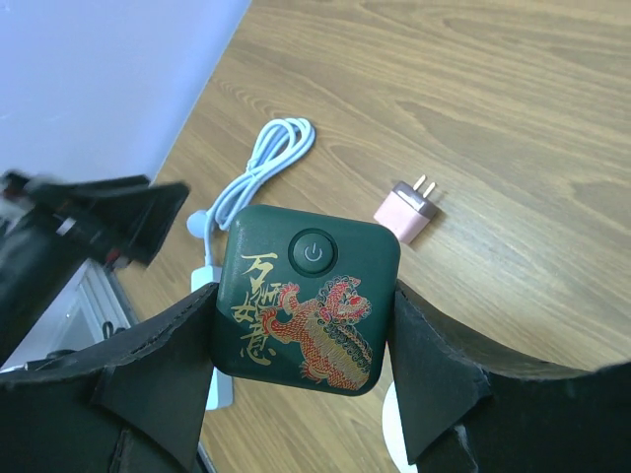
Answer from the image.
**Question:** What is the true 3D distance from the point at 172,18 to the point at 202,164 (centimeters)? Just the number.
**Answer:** 23.9

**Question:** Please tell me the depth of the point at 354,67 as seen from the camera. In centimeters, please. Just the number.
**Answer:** 45.8

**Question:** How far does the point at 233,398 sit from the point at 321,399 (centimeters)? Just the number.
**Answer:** 13.1

